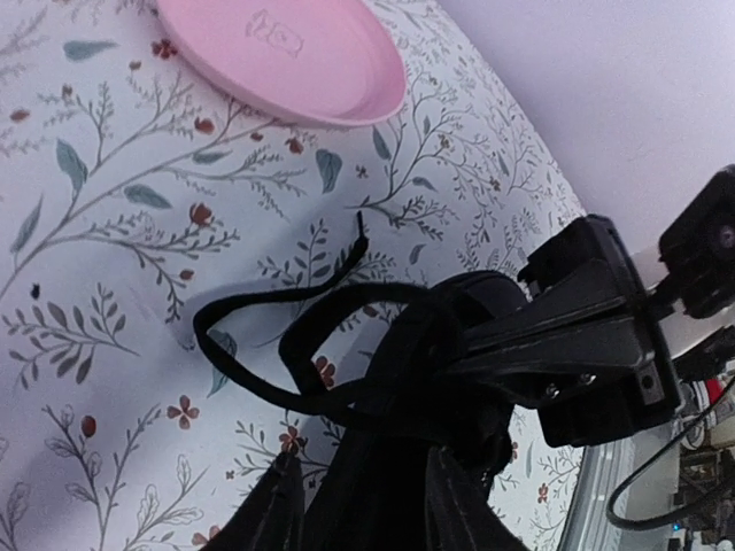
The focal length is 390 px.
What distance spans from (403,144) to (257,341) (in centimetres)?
19.5

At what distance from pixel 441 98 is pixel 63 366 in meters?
0.381

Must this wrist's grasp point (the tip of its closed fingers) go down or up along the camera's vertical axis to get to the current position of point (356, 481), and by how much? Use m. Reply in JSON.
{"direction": "down", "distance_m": 0.040}

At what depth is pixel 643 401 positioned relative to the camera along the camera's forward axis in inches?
5.18

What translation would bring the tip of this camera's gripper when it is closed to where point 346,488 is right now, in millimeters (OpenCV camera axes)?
(-8, 43, 58)

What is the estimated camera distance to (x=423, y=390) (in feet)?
0.553

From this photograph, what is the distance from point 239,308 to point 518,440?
0.224m

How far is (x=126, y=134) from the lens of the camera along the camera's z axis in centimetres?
15.5

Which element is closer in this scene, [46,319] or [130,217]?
[46,319]

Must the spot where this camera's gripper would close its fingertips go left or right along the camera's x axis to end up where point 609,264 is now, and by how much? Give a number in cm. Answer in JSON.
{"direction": "right", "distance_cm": 10.1}

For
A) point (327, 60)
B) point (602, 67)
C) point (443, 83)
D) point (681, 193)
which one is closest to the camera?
point (327, 60)

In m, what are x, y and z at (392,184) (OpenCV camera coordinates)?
(0.019, -0.059, 0.265)

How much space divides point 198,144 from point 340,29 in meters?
0.184

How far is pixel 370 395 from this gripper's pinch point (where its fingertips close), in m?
0.070

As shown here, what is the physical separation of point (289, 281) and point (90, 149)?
4.56 inches

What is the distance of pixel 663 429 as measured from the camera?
579 millimetres

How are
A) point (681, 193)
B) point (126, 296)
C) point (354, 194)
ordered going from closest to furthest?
point (126, 296), point (354, 194), point (681, 193)

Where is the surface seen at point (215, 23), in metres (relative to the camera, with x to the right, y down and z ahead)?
(-0.094, -0.157, 0.203)

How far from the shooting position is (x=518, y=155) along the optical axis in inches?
17.62

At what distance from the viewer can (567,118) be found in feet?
1.797

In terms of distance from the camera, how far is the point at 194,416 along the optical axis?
13.8 cm

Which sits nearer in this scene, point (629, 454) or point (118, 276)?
point (118, 276)

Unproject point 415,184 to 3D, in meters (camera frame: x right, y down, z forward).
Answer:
(0.038, -0.063, 0.282)

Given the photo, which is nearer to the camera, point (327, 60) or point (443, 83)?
point (327, 60)

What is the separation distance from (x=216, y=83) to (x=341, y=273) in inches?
4.82

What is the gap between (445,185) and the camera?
0.309 meters

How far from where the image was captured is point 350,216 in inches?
9.03
